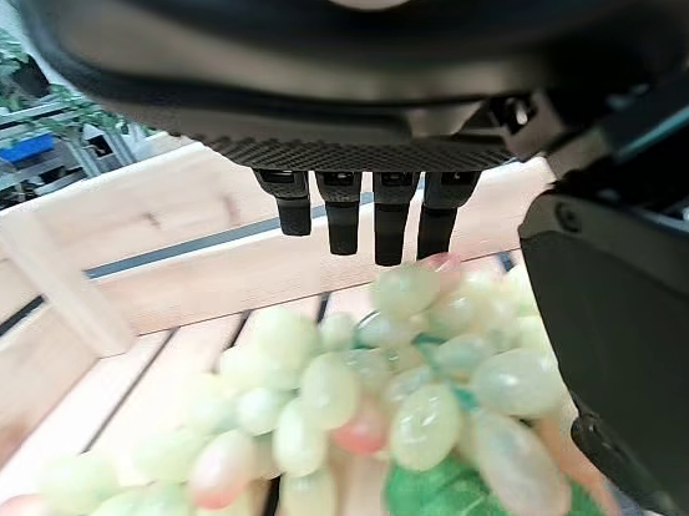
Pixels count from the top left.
Verify: the spot at [81, 269] has smaller depth from the camera than the spot at [491, 411].
No
Verify: the spot at [80, 229] has smaller depth from the camera than the spot at [571, 379].
No
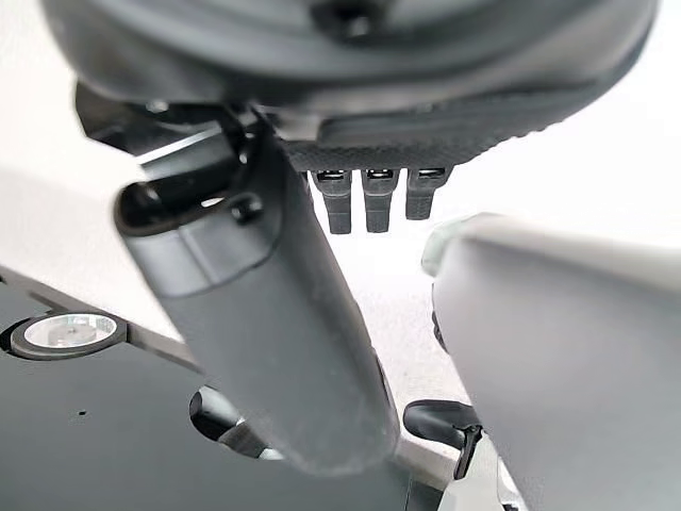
Verify: the spot at [627, 284] has smaller depth from the camera than the spot at [130, 329].
Yes
Verify: the spot at [349, 61] has smaller depth from the camera than the spot at [355, 435].
Yes
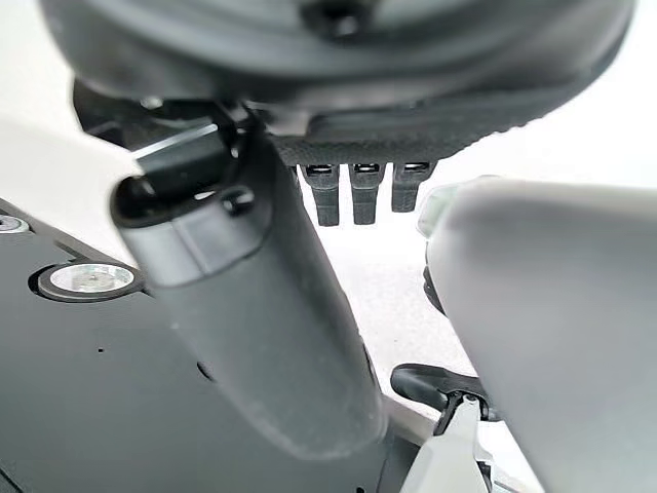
Verify: the spot at [280, 405] has smaller depth from the camera than the spot at [523, 319].
Yes
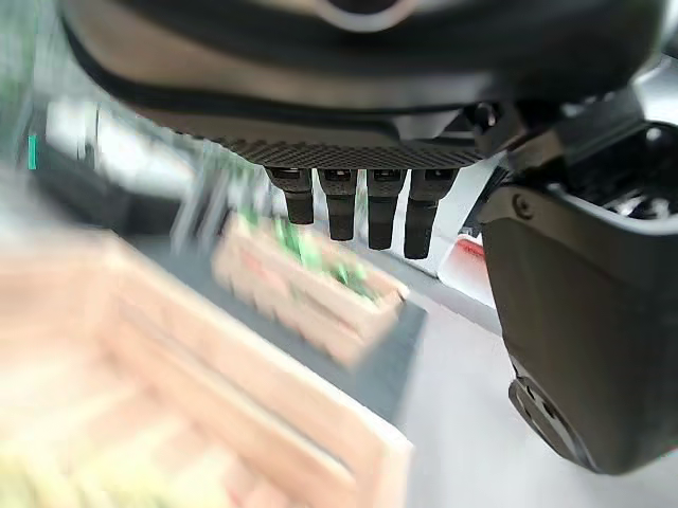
Verify: the spot at [659, 445] has smaller depth from the camera than the spot at [76, 313].
Yes
